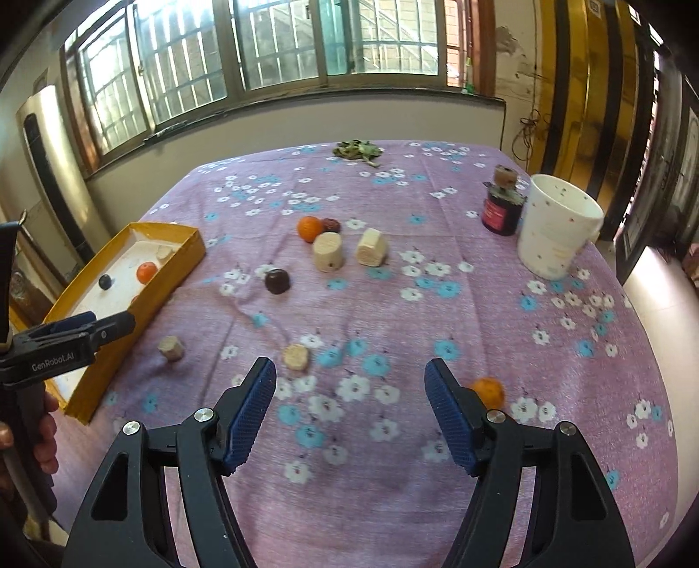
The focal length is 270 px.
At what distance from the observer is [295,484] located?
6.06 inches

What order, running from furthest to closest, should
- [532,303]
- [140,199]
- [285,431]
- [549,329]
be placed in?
[140,199]
[532,303]
[549,329]
[285,431]

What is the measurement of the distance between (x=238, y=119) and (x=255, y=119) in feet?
0.31

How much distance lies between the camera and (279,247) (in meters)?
0.34

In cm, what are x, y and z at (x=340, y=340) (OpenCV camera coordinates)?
(-0.6, 4.4, 24.0)

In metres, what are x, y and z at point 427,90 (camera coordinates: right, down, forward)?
(0.379, -0.951, 0.966)

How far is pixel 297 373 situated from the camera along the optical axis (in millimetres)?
219

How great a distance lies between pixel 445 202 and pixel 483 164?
239 mm

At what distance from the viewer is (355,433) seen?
0.18 m

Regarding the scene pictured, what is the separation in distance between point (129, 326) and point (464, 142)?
1478mm

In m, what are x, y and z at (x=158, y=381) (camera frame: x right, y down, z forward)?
(-0.195, 0.092, 0.217)

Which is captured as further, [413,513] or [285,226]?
[285,226]

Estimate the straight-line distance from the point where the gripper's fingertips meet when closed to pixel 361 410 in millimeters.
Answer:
86

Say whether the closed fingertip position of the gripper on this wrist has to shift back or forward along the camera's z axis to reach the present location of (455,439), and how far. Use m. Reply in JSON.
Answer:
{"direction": "back", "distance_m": 0.054}

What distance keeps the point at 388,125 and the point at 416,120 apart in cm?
14.3

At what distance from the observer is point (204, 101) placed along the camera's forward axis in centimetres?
114.8

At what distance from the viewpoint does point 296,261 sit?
0.32 m

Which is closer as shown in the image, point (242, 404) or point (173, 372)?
point (242, 404)

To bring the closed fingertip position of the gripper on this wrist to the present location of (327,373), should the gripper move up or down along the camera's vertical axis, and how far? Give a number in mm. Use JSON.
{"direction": "down", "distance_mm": 32}

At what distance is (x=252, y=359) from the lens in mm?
231

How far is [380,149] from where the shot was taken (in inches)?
22.98

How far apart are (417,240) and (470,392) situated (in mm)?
269

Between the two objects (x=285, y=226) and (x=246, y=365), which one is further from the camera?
(x=285, y=226)

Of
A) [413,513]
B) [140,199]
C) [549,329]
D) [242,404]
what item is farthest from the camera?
[140,199]

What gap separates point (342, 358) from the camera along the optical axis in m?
0.23

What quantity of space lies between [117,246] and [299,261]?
0.39 m

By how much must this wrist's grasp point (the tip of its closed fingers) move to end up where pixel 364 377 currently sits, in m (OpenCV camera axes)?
(0.013, 0.034, 0.084)
